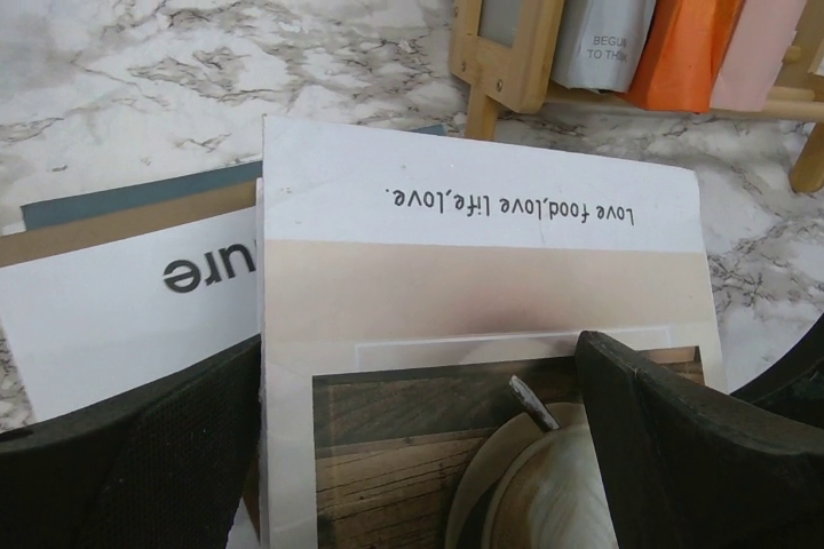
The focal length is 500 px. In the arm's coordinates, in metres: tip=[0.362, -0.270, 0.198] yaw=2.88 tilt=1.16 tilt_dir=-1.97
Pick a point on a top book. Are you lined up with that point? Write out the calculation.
Top book: at (476, 263)
Where the gripper would land if it went straight down: (426, 342)
Gap right in the picture ≈ 0.011 m
Gap up in the picture ≈ 0.022 m
Picture right, in the arm's axes = (cos(yaw), sin(yaw)) = (cos(2.88), sin(2.88)) = (-0.966, 0.259)
Picture up, in the arm's axes = (-sin(yaw), cos(yaw)) = (-0.259, -0.966)
Move = gap right × picture right + gap up × picture up = 0.011 × (-0.966, 0.259) + 0.022 × (-0.259, -0.966) = (-0.016, -0.018) m
Target = tip + move = (0.362, -0.270) + (-0.016, -0.018) = (0.346, -0.288) m
Distance to move = √((-0.016)² + (-0.018)²) = 0.024 m
Lined up (within 0.02 m)? 0.024 ≥ 0.02, so no
